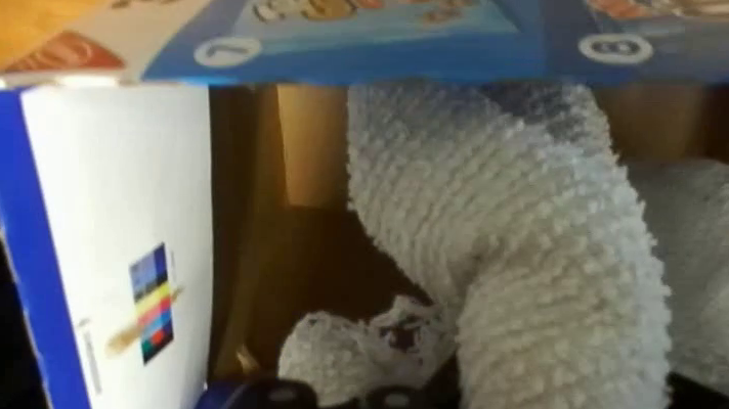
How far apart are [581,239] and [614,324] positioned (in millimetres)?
18

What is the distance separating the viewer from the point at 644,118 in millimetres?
374

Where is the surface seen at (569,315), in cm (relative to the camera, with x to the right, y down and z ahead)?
(3.6, 1.9, 12.9)

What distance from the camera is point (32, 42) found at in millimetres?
420

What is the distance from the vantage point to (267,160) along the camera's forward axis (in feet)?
1.304

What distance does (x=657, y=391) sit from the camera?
0.123 metres

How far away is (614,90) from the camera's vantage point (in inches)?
14.78

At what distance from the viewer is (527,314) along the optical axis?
0.430 ft

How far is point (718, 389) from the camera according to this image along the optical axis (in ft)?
0.423

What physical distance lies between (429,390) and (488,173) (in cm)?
4.6

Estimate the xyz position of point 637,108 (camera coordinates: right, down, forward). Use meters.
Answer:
(0.136, -0.047, 0.373)

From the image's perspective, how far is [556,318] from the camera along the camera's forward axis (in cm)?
12.9

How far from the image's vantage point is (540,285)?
13.5 centimetres

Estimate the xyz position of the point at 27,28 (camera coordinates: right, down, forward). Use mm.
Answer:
(-180, -94, 417)
